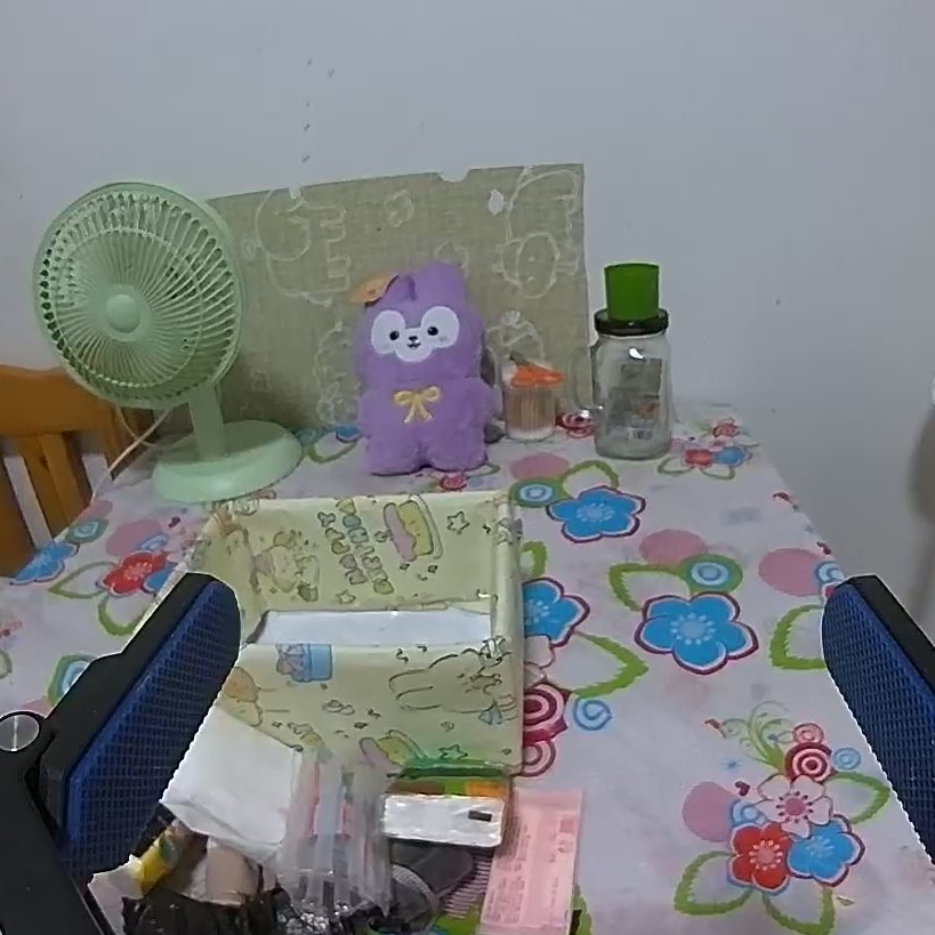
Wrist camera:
Moving at the same steady speed straight from the camera, which could the gripper reach last, the pink packet at (532, 868) or the purple plush?
The purple plush.
Counting pixel rows from the top of the image, which of the purple plush or the pink packet at (532, 868) has the lower row index?
The purple plush.
Which would be easier to squeeze onto a nearly full shelf, the pink packet at (532, 868) or the purple plush?
The pink packet.
If a slot were just wide enough for the pink packet at (532, 868) to pass through, could the purple plush pass through it too?
No.
Is the claim 'the purple plush is nearer the camera than the pink packet at (532, 868)' true?
No.
